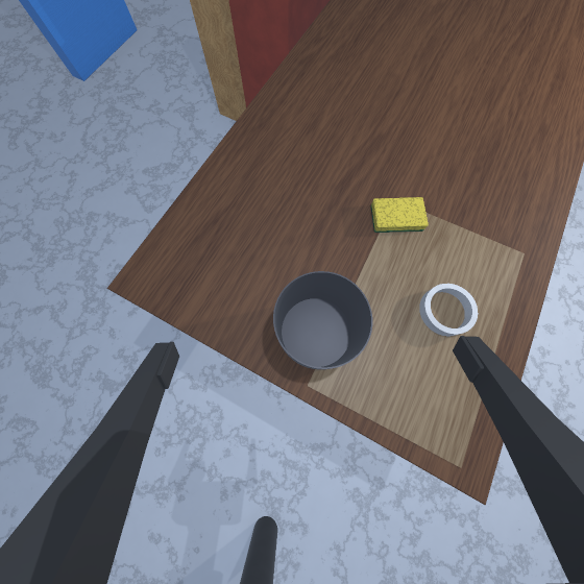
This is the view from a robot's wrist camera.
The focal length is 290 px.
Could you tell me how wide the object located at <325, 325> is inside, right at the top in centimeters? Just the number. 14.0
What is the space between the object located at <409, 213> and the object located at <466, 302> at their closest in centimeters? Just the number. 12.4
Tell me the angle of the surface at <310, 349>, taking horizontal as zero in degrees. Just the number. 0
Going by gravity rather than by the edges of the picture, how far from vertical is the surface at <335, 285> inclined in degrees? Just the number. 2
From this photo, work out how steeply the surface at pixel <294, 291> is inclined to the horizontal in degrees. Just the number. 87
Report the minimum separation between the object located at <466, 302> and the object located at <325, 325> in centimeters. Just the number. 13.5
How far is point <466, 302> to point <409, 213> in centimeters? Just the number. 20.7
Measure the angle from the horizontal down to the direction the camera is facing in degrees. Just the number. 73
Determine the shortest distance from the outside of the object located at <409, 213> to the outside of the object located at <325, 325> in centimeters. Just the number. 17.7
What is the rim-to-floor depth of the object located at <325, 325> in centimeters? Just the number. 12.0
